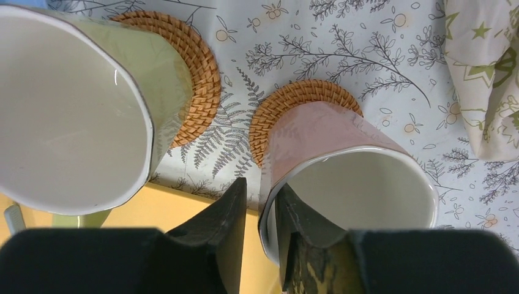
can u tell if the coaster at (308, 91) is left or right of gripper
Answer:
Right.
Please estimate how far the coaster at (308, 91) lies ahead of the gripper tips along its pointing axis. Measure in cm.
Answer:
9.1 centimeters along the approach axis.
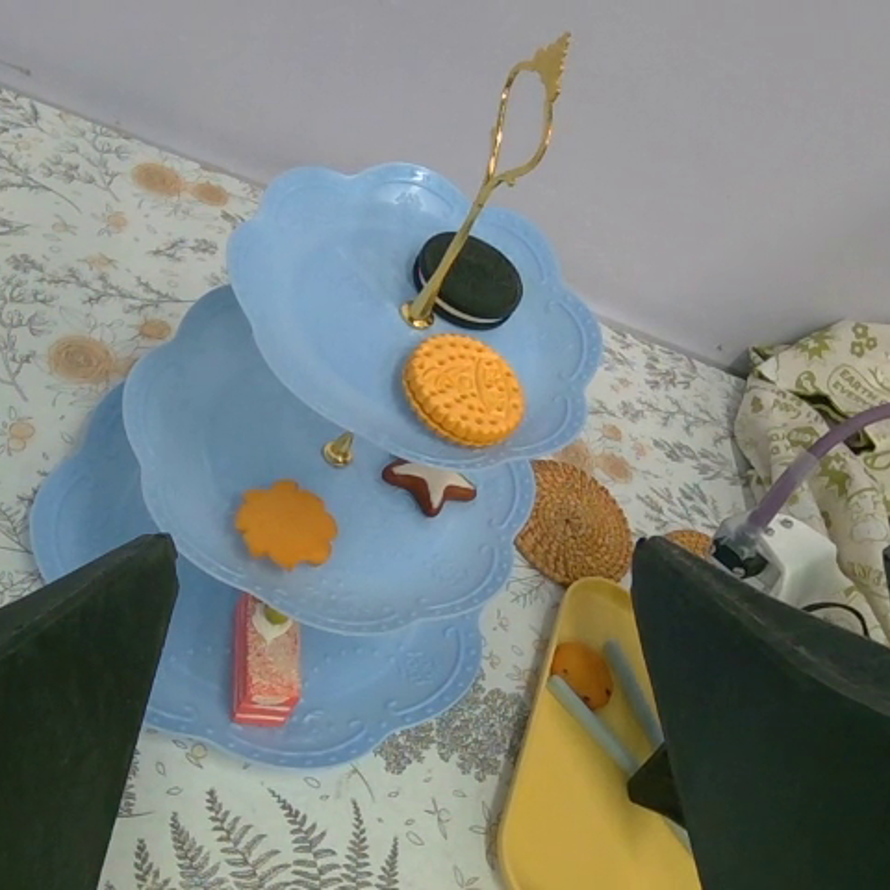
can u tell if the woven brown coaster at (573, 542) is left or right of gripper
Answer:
Right.
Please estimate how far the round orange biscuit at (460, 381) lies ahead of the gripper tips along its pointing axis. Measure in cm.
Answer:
13.0 centimeters along the approach axis.
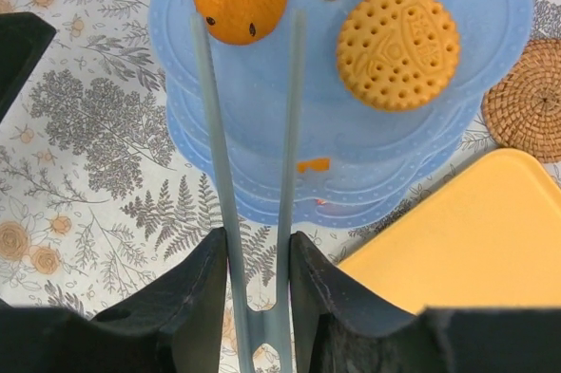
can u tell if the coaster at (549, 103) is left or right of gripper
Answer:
Right.
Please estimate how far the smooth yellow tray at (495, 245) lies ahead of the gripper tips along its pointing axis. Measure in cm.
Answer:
11.2 centimeters along the approach axis.
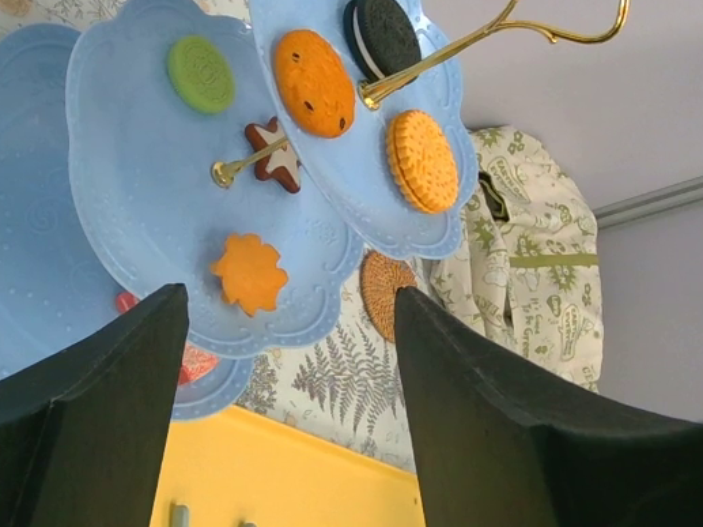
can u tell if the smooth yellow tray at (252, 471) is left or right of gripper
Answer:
Left.
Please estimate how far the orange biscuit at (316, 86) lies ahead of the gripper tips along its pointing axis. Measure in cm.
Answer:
9.9 centimeters along the approach axis.
